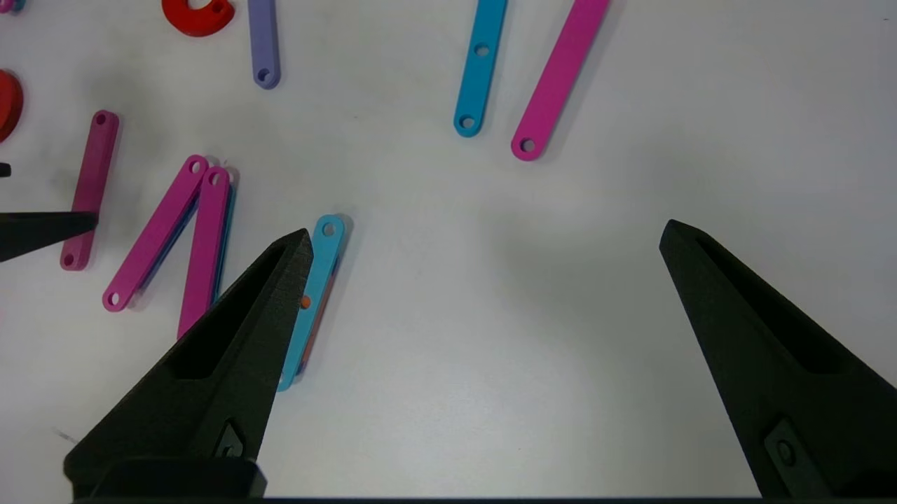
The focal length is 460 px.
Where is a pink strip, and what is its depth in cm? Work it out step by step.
Pixel: (176, 201)
Opposite edges: (110, 310), (203, 157)
Size in the image = √((203 - 110)² + (310 - 157)²) = 179 px
True size ≈ 13.0 cm
Distance = focal length · true size / size in the image = 460 · 13.0 / 179 = 33.4 cm
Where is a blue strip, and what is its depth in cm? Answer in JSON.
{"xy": [490, 26], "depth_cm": 30.0}
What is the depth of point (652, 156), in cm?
27.5
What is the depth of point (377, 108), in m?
0.317
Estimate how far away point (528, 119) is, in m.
0.281
